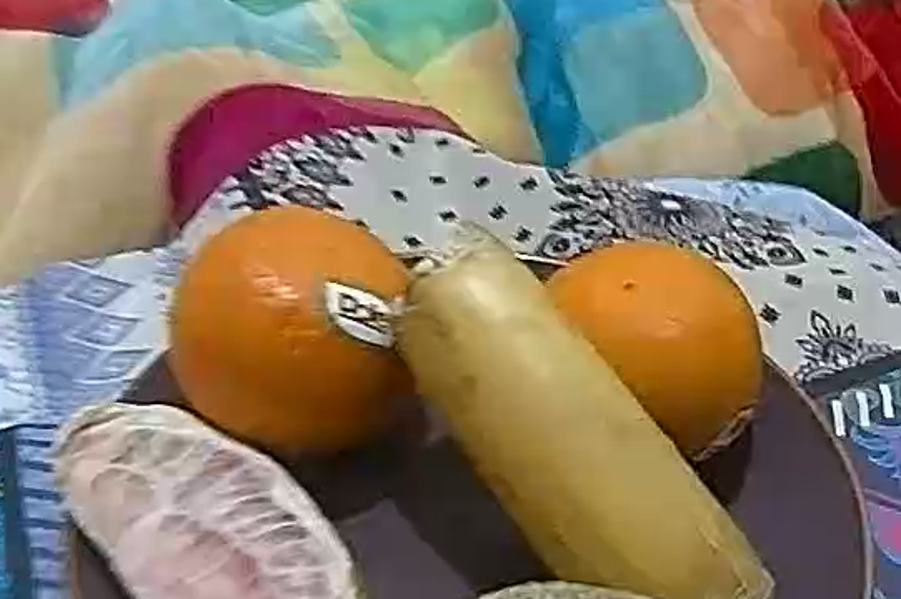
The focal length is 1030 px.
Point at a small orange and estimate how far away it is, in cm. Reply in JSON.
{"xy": [263, 355], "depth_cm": 23.0}
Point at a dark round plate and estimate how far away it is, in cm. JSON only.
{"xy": [430, 541], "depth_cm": 24.9}
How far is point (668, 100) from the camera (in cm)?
54.0
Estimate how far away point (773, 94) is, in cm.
55.3
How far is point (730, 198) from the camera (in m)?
0.525
